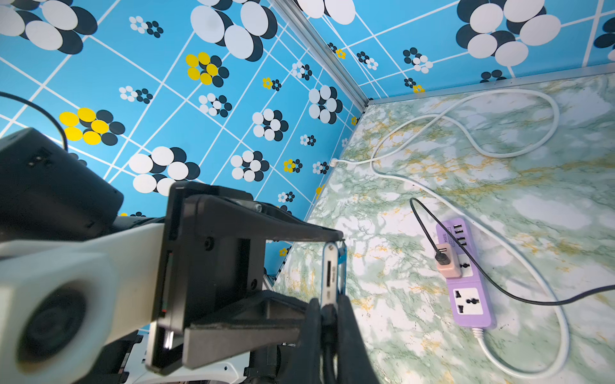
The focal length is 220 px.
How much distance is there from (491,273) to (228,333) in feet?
1.312

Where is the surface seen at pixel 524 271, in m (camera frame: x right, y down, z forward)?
(0.304, 0.116, 0.319)

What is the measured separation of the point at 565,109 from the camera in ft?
1.221

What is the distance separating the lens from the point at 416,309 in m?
0.391

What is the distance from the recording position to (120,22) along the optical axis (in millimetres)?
489

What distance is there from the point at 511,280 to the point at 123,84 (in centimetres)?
85.8

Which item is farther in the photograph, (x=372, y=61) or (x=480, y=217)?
(x=372, y=61)

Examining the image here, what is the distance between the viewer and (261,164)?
714 mm

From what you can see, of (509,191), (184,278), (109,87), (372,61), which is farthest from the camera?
(372,61)

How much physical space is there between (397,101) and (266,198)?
0.525 meters

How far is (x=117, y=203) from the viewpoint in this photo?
0.156 m

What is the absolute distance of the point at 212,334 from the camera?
11.7 centimetres

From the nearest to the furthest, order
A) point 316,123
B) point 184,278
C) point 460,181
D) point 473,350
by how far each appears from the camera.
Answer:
point 184,278
point 473,350
point 460,181
point 316,123

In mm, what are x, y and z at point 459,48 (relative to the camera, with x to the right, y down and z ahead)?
(323, -302, 498)

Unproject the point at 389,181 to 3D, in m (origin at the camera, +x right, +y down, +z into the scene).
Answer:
(0.185, -0.016, 0.568)

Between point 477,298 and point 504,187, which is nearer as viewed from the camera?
point 477,298

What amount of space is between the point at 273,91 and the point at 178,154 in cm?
33.0

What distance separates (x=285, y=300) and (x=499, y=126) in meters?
0.516

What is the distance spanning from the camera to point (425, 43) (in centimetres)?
53.3

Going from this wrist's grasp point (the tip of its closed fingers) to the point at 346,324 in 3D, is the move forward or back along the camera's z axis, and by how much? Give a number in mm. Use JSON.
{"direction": "back", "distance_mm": 23}

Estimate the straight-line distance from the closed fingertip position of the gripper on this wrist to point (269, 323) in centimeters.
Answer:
4.4

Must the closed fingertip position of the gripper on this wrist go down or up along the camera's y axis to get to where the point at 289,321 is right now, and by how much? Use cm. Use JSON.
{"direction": "down", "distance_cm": 2.0}

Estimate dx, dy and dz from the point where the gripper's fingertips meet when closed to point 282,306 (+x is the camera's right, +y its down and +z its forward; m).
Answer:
(-0.026, 0.025, 0.052)

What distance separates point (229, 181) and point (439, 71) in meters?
0.666

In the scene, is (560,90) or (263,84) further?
(263,84)

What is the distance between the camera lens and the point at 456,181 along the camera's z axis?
44.6cm

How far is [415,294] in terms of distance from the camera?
1.320 feet
